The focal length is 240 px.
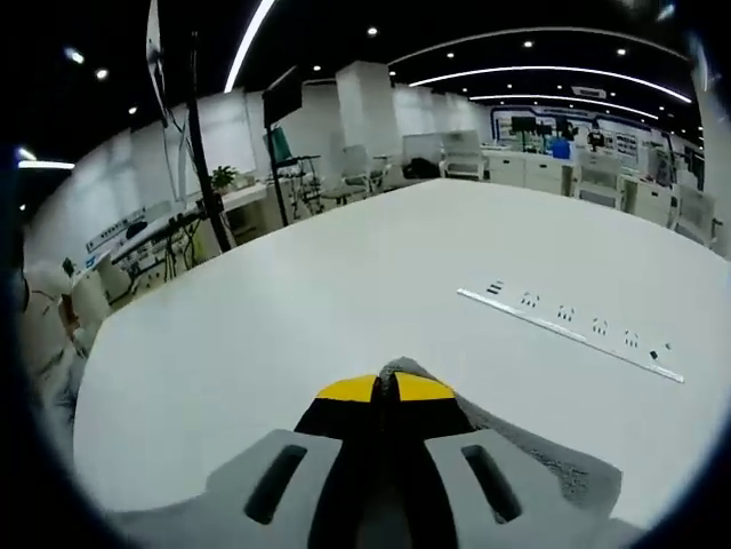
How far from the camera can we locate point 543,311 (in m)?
0.20

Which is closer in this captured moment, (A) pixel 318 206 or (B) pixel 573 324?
(B) pixel 573 324

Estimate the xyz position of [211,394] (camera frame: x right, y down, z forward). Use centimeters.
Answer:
(-14.8, 11.4, 15.5)

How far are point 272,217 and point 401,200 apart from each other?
261.2 centimetres

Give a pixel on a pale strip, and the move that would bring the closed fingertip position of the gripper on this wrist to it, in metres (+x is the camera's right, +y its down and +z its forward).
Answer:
[571, 326], offset (0.171, 0.001, 0.041)

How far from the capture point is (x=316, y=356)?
0.638 feet

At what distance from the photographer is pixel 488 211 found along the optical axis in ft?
1.56

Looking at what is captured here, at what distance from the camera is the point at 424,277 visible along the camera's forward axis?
0.934 feet

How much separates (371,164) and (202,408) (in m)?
3.68

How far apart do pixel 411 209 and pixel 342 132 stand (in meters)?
4.77

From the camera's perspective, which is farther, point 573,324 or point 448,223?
point 448,223

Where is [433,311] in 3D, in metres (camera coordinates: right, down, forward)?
(0.053, 0.044, 0.227)

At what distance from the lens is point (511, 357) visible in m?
0.16

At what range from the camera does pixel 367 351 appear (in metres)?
0.19

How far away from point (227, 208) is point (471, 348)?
199.6 cm

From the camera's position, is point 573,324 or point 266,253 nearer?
point 573,324

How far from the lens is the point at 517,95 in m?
4.37

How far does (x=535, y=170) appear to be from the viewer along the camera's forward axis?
1826 mm
